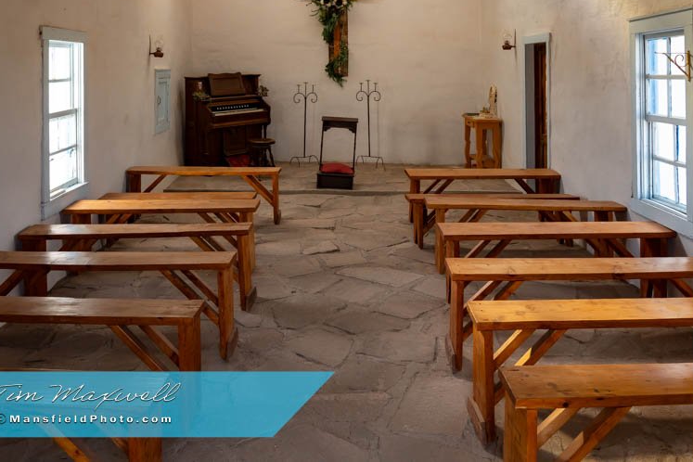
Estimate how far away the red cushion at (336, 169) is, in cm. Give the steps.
Edge pixels: (319, 167), (353, 169)
Actual size: about 41.5 cm
Size in the image = sqrt((353 - 319)^2 + (169 - 167)^2) = 34 px
Focal length: about 700 px
Distance from the camera = focal length * actual size / size in the image = 700 * 41.5 / 34 = 854.4 cm
